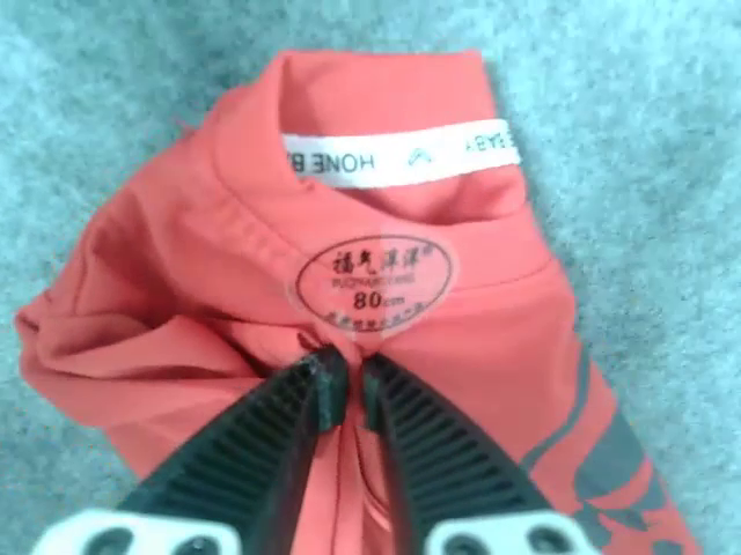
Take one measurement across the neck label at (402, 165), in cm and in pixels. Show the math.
True size ~ 1.2 cm
Edge pixels: (400, 133), (404, 186)
Size in the image = sqrt((404 - 400)**2 + (186 - 133)**2) = 53 px
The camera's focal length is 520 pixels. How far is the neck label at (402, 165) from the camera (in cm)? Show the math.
Distance from the camera = focal length * true size / size in the image = 520 * 1.2 / 53 = 11.8 cm
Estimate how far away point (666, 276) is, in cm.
14.5
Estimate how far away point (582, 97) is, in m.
0.128
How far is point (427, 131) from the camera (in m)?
0.118
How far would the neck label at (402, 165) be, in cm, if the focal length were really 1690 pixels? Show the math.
Distance from the camera = focal length * true size / size in the image = 1690 * 1.2 / 53 = 38.3 cm
